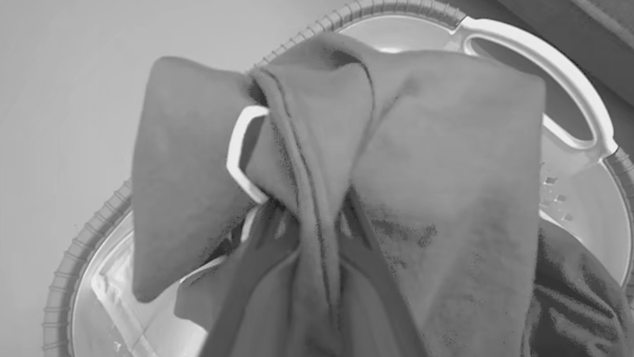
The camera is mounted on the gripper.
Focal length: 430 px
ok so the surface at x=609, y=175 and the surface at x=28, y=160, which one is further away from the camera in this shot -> surface at x=28, y=160
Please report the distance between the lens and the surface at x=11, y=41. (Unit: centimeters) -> 35.2
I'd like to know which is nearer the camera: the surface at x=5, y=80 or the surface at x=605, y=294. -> surface at x=605, y=294
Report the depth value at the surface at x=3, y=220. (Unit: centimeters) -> 31.0
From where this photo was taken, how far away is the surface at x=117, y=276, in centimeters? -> 20.3
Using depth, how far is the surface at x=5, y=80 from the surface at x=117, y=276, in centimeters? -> 24.7
